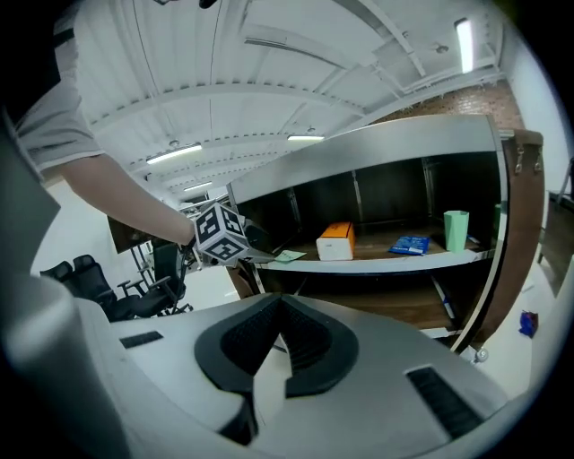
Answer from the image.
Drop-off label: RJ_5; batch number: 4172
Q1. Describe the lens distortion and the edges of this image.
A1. Strong fisheye distortion with dark corners.

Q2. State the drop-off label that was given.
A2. The drop-off label is RJ_5.

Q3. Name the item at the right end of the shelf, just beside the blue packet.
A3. A light green cup.

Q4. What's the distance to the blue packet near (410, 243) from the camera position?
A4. 299 millimetres

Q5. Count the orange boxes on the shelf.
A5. There is one orange box on the shelf.

